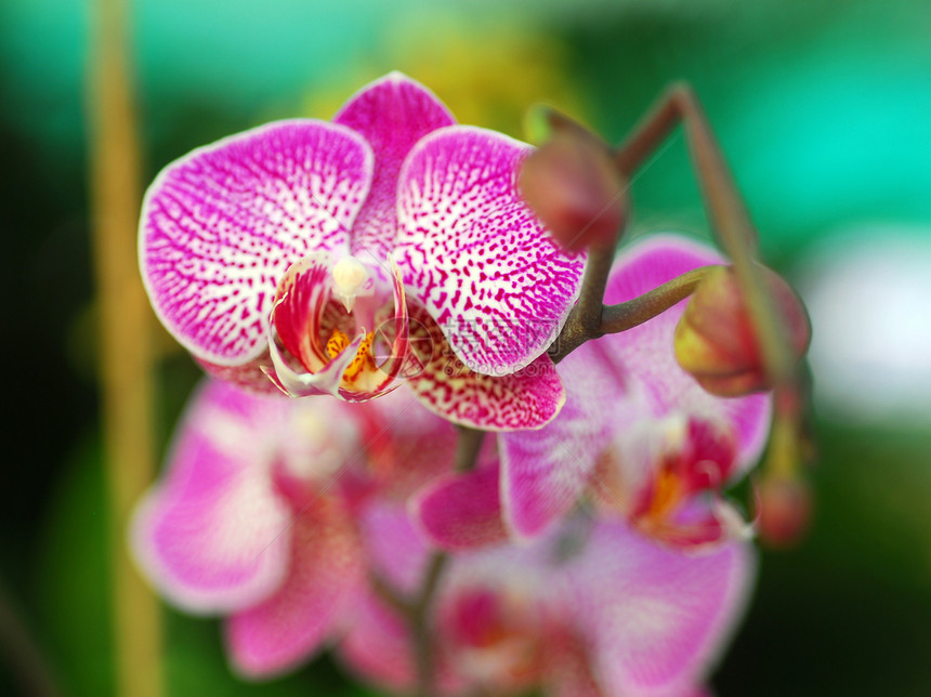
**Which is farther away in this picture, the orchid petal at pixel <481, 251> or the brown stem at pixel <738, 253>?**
the orchid petal

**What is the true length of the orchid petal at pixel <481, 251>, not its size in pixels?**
4.4 centimeters

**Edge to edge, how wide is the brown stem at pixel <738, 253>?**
0.4 centimeters

